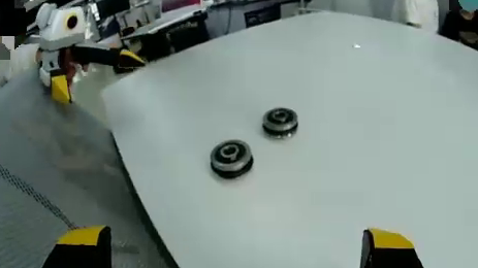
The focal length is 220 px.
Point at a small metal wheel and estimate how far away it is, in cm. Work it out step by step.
Position in the image: (230, 158)
Endpoints: (211, 159), (252, 159)
Apparent size = 252 - 211 = 41 px
Actual size ≈ 4.5 cm
Depth = focal length × actual size / apparent size = 220 × 4.5 / 41 = 24.1 cm
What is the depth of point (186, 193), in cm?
22.4
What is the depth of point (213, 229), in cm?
18.2
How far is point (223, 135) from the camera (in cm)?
29.6
